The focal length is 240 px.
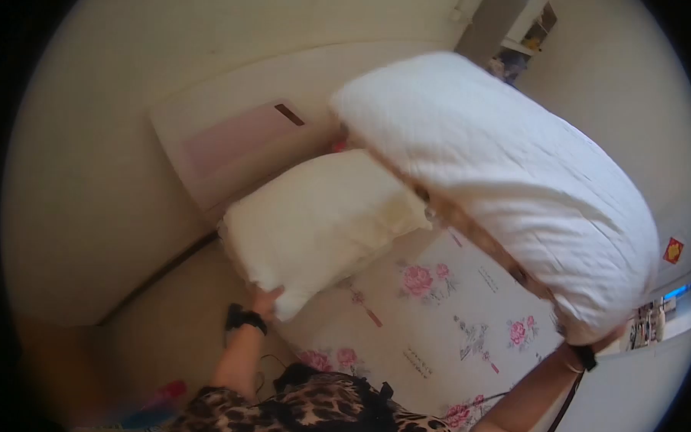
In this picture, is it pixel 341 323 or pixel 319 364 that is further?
pixel 341 323

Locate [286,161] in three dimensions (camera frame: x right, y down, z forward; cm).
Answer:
(-23.7, -21.9, 91.0)

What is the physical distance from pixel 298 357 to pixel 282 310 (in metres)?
0.40

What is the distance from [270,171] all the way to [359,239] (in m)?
0.44

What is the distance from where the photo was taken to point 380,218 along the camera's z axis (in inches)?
28.69

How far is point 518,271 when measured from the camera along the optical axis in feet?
0.66

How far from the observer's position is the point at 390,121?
305 millimetres

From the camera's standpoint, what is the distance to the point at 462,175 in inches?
9.70

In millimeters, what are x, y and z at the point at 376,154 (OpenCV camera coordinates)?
(43, -89, 328)

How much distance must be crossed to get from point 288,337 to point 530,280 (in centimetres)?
90.0

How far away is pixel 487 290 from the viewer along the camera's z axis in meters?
1.06

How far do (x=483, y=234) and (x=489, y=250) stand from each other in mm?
22

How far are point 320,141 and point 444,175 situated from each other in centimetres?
80.8

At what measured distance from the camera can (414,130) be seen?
0.29 m

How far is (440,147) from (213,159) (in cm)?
73.7

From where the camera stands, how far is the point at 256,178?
845 mm

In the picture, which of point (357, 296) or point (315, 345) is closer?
point (315, 345)

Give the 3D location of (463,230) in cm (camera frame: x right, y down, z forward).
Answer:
(14.6, 1.7, 26.5)

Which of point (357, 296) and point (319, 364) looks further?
point (357, 296)

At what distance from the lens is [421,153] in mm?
281

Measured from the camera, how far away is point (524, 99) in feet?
0.84
